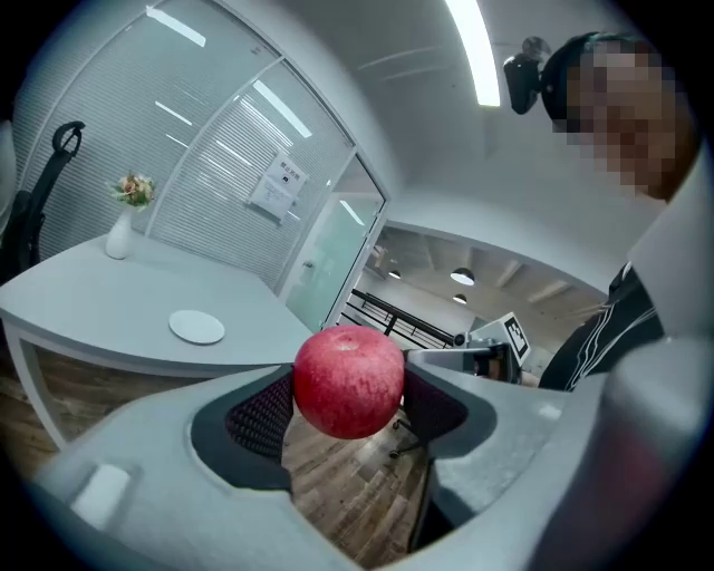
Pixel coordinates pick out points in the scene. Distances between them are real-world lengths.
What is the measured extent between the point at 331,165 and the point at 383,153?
93.4 cm

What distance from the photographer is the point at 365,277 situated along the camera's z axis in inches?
270.57

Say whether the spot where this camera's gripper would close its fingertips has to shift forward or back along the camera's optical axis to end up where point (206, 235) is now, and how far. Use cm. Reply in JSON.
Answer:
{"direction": "forward", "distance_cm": 81.7}

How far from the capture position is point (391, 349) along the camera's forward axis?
0.297 ft

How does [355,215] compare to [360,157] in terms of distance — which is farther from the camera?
[355,215]

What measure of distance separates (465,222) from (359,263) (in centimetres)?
149.2

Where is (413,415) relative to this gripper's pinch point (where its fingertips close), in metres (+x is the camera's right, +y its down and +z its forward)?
(0.022, 0.017, -0.036)

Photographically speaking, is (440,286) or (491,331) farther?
(440,286)

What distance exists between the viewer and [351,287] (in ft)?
7.780

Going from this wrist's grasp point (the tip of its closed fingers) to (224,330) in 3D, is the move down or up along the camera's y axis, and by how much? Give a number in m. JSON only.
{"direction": "down", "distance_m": 0.091}

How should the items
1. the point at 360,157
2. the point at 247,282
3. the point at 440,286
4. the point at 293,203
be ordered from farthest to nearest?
the point at 440,286
the point at 360,157
the point at 293,203
the point at 247,282

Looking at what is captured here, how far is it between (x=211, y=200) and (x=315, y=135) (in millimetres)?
1040

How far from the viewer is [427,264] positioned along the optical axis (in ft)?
20.688

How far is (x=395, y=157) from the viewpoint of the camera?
2099 mm

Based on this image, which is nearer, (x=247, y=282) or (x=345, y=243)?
(x=247, y=282)

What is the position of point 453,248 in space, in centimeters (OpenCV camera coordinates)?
(309.4, -112.7, 487.3)

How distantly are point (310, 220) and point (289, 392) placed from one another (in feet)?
5.382

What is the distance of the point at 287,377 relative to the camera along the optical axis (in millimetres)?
77

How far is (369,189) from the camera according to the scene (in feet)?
6.852

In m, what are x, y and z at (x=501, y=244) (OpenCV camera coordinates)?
(1.638, -0.438, 1.532)

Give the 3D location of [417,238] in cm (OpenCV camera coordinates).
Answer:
(195.8, -144.8, 508.6)

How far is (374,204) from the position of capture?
2281 millimetres

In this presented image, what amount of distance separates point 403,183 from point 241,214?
2.384 m

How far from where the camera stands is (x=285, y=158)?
3.674 ft

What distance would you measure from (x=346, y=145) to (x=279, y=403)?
2.068 meters

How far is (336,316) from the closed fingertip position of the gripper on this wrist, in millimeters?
2305

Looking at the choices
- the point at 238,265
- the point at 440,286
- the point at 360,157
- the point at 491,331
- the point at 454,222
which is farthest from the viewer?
the point at 440,286
